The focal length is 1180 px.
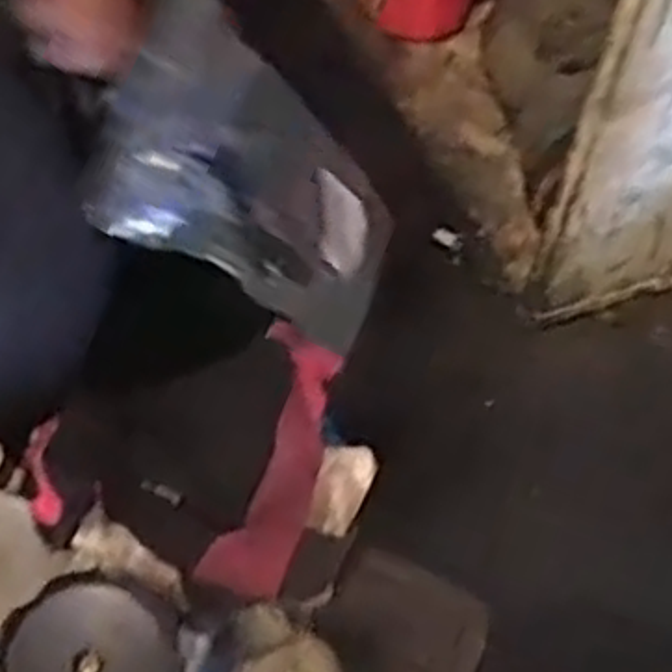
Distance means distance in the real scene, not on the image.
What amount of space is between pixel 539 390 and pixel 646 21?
1.108 feet

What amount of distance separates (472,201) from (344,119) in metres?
0.125

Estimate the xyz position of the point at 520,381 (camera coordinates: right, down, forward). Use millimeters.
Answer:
(142, 35, 946)

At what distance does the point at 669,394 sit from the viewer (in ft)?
3.076

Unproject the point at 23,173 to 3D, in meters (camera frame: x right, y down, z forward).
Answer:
(-0.153, -0.080, 0.564)

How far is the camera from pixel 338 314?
667 mm

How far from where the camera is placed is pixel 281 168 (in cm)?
66.2

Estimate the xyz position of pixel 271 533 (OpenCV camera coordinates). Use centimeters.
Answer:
(-2.8, 8.5, 51.3)

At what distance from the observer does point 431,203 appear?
38.74 inches

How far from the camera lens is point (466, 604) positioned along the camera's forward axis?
0.557 m

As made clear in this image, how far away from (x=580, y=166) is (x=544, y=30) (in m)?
0.164

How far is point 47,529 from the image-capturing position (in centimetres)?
51.1

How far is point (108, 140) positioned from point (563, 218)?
379mm

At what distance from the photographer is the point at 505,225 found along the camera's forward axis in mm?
963

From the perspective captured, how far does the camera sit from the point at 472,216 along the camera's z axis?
983 millimetres

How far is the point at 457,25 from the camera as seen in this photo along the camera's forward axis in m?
1.055

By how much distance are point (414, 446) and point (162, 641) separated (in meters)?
0.555

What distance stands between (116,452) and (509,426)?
0.470 metres
